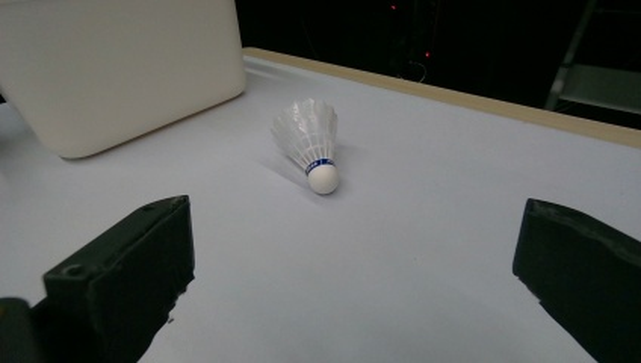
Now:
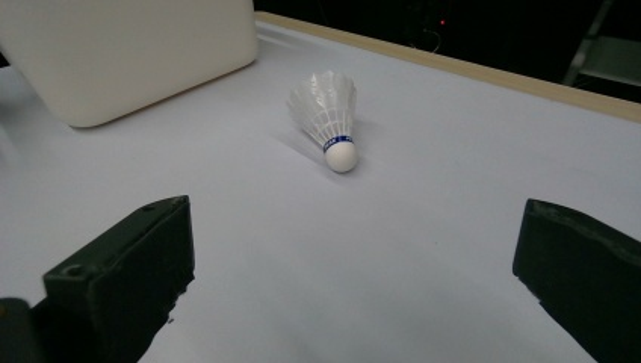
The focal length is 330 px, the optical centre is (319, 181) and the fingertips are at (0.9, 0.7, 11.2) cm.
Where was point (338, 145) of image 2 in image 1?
[319, 168]
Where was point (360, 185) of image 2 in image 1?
[343, 206]
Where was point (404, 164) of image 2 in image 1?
[385, 184]
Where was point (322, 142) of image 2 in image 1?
[305, 166]
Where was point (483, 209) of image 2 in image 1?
[464, 226]
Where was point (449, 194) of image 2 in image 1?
[430, 212]
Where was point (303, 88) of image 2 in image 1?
[285, 115]
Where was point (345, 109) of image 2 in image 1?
[325, 134]
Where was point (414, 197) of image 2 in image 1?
[395, 216]
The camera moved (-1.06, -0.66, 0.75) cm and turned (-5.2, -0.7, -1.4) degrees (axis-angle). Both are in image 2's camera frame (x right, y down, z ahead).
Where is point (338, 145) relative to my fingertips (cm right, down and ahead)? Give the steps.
In image 1: (319, 168)
Lens distortion: small
Corrected for the turn = (319, 168) rotated by (5.2, 0.7, 1.4) degrees = (324, 138)
Shift in x = 324 − 338 = -14 px
Pixels from centre = 324 − 319 = 5 px
Depth = (focal length × move right − pixels from centre × move ahead) ÷ shift = (330 × (-1.06) − 5 × 0.75) ÷ (-14) = (-349.8 − 3.75) ÷ (-14) = -353.55 ÷ (-14) = 25.3 cm
Right of the camera = (x − centre x) × depth ÷ focal length = (338 − 319) × 25.3 ÷ 330 = 1.5 cm
Down from the camera = (y − centre y) × depth ÷ focal length = (145 − 181) × 25.3 ÷ 330 = -2.8 cm
From the fingertips = (right, down, depth) − fingertips = (1.5, -2.8, 25.3) − (0.9, 0.7, 11.2) = (0.6, -3.5, 14.1) cm
Between the fingers? no
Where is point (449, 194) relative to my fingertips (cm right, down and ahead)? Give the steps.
In image 1: (430, 212)
Lens distortion: small, but there's too little parallax to triangulate reliably
Depth by eye ≈ 23.5 cm
Right of the camera = (x − centre x) × depth ÷ focal length = (449 − 319) × 23.5 ÷ 330 = 9.3 cm
Down from the camera = (y − centre y) × depth ÷ focal length = (194 − 181) × 23.5 ÷ 330 = 0.9 cm
From the fingertips = (right, down, depth) − fingertips = (9.3, 0.9, 23.5) − (0.9, 0.7, 11.2) = (8.4, 0.2, 12.3) cm
Between the fingers? no
